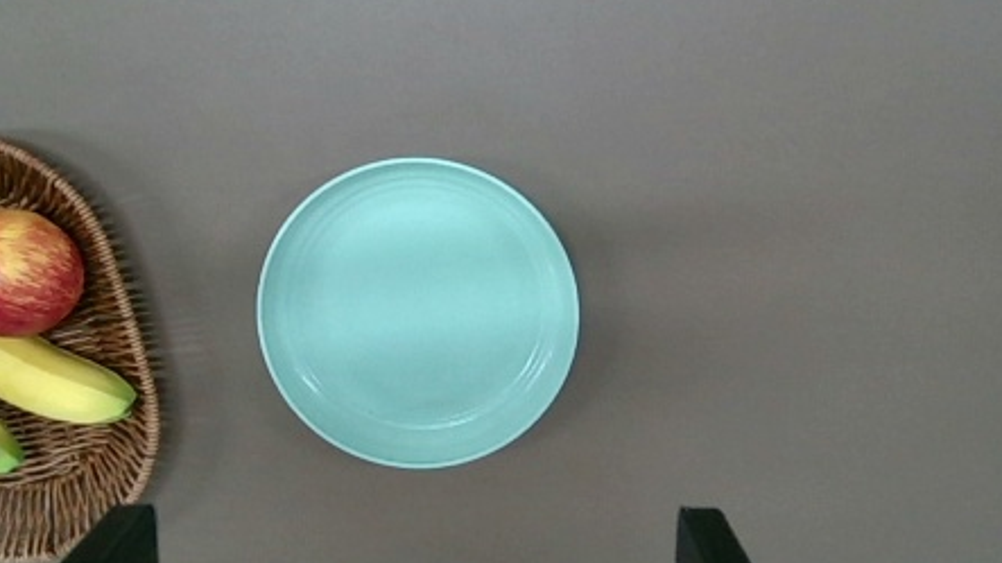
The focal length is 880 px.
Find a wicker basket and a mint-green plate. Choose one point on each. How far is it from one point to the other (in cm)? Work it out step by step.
Wicker basket: pixel (82, 484), depth: about 57.1 cm
Mint-green plate: pixel (417, 313), depth: about 55.9 cm
Offset across the image: about 24.9 cm
Depth offset = 57.1 - 55.9 = 1.2 cm
Distance = sqrt(offset across the image^2 + depth offset^2) = sqrt(24.9^2 + 1.2^2) = 24.9 cm
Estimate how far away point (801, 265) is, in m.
0.559
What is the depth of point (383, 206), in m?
0.547
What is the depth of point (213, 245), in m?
0.558
